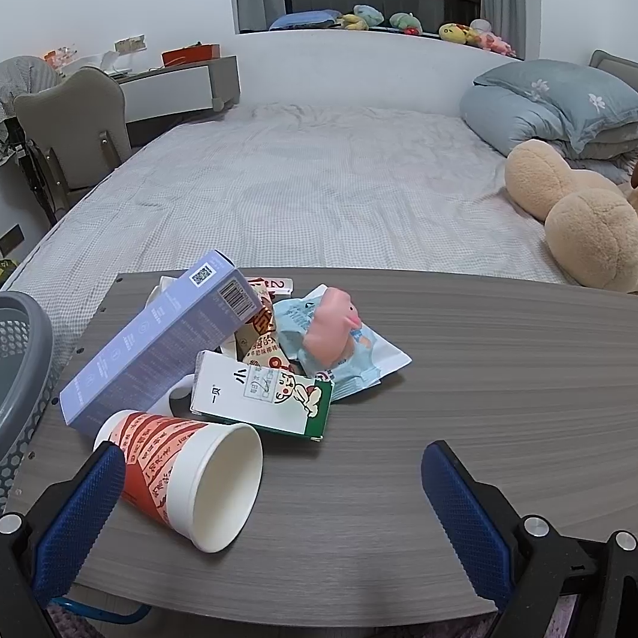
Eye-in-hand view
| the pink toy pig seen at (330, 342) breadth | 2.8 centimeters. |
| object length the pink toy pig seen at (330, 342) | 4.9 centimeters. |
